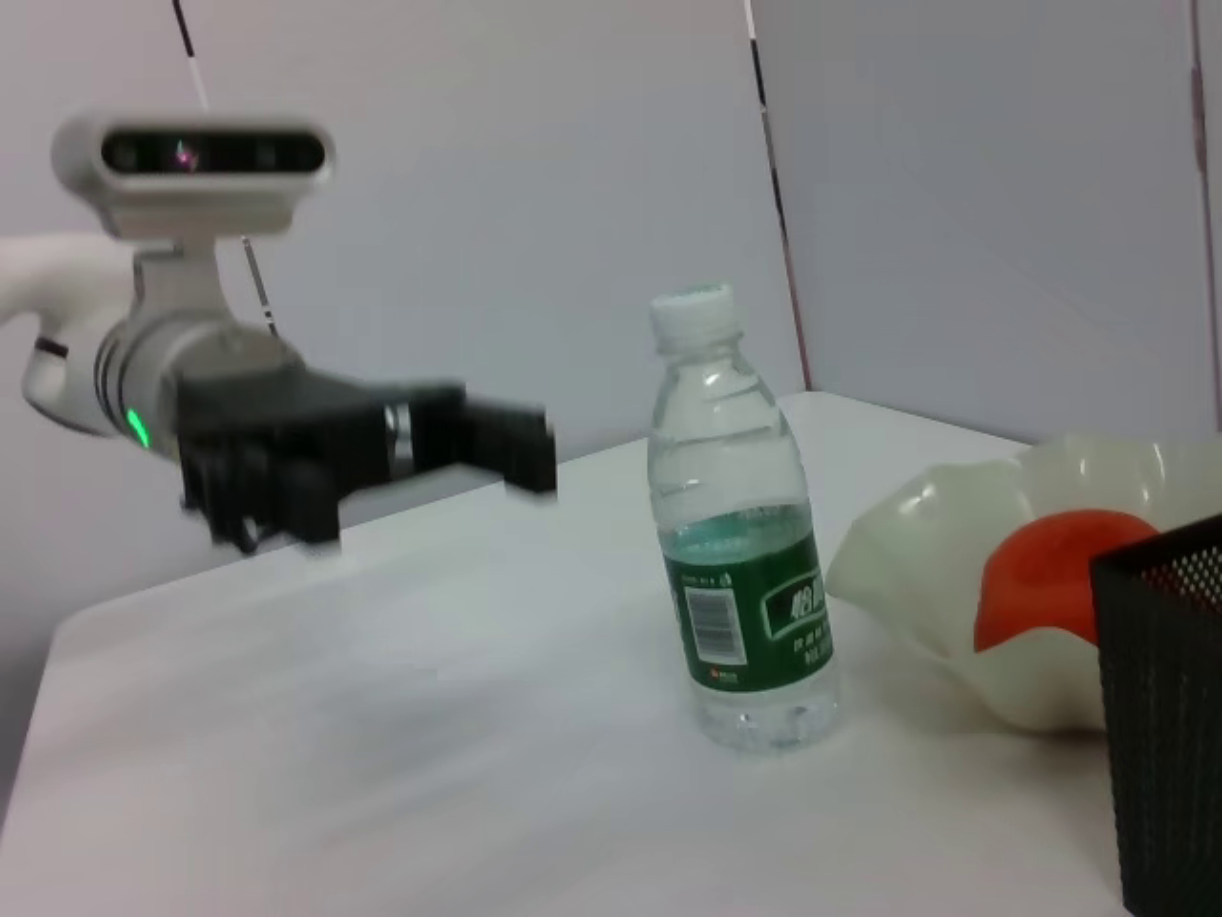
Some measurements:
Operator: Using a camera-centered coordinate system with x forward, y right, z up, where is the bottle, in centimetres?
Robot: 42.1, 3.8, -0.6
